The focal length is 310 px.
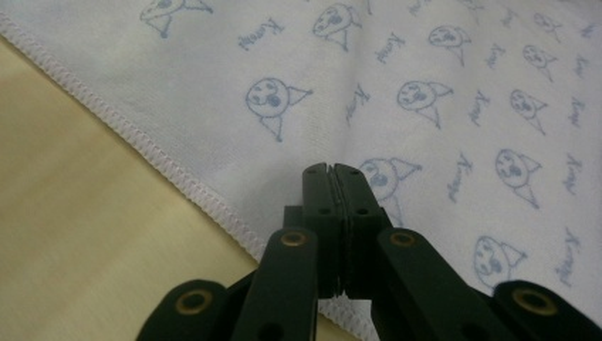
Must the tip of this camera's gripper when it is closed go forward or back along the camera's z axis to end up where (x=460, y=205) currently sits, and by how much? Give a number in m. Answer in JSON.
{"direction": "forward", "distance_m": 0.032}

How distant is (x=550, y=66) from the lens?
0.732ft

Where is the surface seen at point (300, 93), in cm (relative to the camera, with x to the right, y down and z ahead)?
(0.0, -3.6, 14.4)

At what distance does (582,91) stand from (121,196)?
0.300 meters

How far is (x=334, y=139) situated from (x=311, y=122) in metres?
0.012

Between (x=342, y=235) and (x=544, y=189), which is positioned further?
(x=544, y=189)

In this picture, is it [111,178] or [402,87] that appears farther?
[402,87]

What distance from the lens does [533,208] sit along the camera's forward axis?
0.162 metres

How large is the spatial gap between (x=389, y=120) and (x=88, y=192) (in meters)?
0.140

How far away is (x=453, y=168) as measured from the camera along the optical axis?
0.513 ft

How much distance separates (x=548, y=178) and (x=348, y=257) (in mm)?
161

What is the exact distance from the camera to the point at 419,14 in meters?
0.199

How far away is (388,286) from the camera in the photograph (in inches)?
2.73

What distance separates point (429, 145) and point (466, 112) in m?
0.042

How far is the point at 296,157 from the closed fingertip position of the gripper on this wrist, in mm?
20

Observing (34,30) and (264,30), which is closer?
(34,30)

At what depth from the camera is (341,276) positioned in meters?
0.083

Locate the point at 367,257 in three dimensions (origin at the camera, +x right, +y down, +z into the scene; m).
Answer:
(0.017, 0.022, 0.078)

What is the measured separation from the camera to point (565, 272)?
14.8cm

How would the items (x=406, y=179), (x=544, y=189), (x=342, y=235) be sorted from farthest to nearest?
(x=544, y=189) → (x=406, y=179) → (x=342, y=235)

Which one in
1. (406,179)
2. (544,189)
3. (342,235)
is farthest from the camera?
(544,189)

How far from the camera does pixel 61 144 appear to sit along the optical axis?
11.0cm

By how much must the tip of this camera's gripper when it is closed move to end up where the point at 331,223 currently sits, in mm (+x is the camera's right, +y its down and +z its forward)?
(-2, 6, -35)

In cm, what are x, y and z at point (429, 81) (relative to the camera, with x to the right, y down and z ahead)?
(7.5, -5.2, 17.9)

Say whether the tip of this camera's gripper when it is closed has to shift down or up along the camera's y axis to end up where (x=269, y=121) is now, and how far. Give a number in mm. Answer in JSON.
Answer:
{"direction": "up", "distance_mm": 28}

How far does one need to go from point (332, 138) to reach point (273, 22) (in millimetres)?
78

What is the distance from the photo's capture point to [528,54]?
22.1 centimetres
